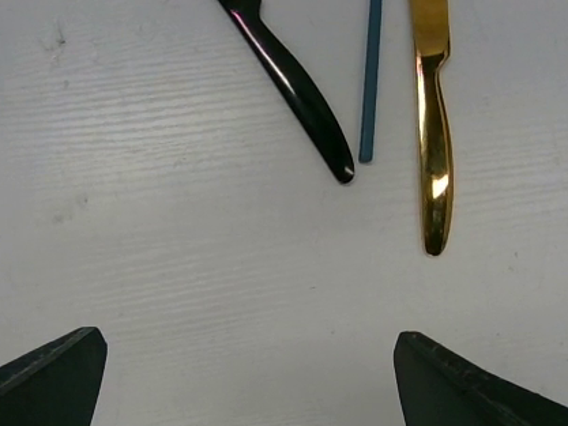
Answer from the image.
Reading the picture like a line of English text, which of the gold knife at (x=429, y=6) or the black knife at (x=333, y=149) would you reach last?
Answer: The gold knife
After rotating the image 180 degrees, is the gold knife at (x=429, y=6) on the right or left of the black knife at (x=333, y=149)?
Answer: Left
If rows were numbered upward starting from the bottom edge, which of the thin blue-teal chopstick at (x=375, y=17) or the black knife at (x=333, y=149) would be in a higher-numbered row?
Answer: The thin blue-teal chopstick
